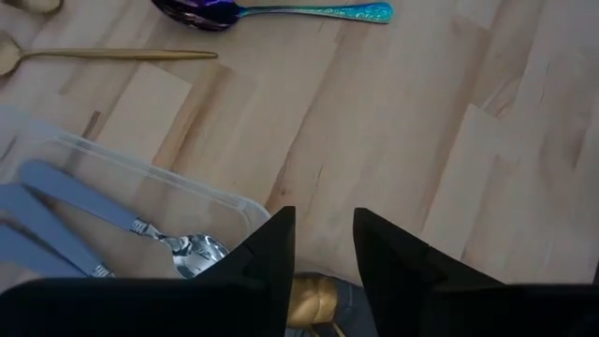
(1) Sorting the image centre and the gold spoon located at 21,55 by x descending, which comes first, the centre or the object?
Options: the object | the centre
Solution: the centre
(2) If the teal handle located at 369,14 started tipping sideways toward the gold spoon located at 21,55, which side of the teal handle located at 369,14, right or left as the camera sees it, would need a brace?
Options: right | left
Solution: left
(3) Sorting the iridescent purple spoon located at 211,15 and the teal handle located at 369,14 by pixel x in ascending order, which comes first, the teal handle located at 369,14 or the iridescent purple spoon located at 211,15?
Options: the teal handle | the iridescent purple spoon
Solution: the iridescent purple spoon
